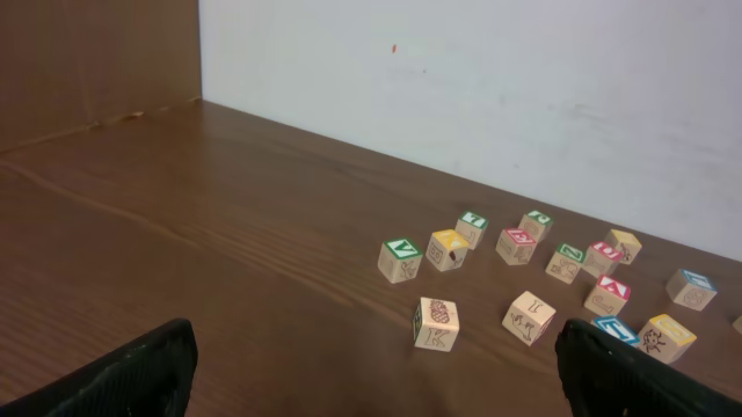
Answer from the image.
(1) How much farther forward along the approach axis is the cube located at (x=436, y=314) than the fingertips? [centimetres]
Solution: About 16.2 cm.
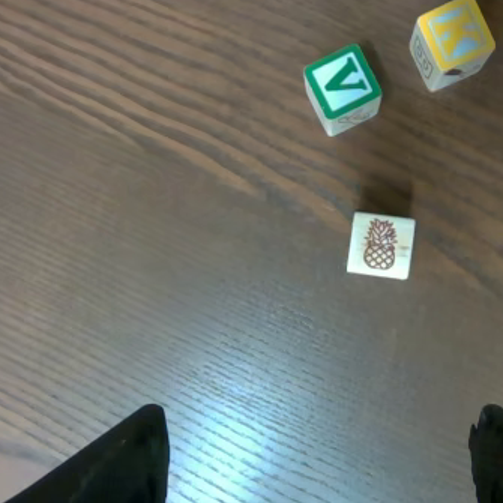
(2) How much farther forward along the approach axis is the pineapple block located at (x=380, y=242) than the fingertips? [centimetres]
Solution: About 14.7 cm.
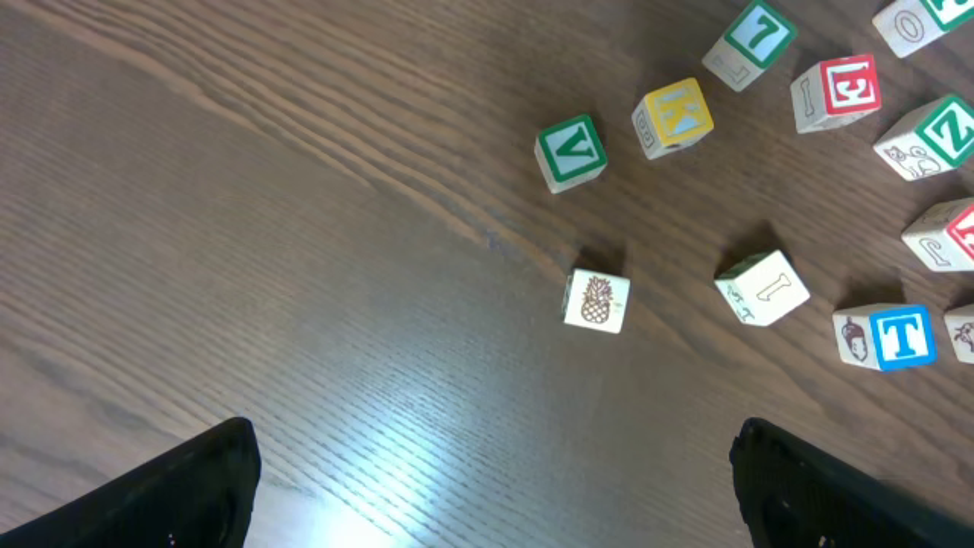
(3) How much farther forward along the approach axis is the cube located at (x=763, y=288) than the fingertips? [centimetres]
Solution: About 15.9 cm.
